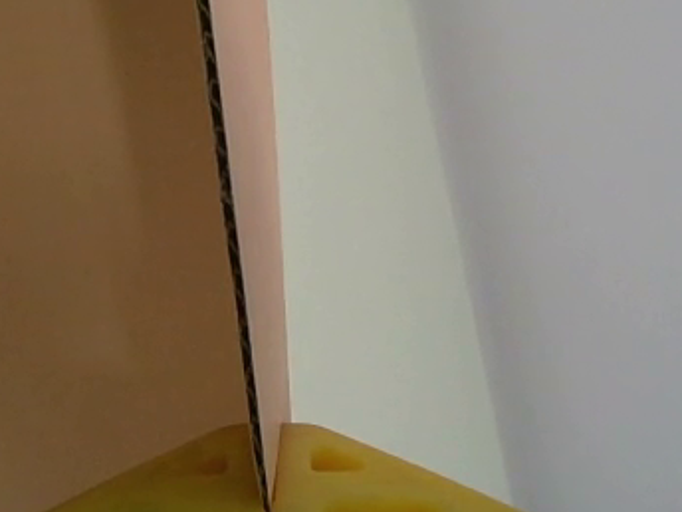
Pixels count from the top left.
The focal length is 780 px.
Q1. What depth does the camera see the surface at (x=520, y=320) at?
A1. 531mm

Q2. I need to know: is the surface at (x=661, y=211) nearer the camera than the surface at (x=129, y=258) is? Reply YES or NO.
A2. NO

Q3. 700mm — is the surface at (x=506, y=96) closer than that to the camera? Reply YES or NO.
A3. YES

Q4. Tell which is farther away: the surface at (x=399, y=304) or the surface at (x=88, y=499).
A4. the surface at (x=399, y=304)

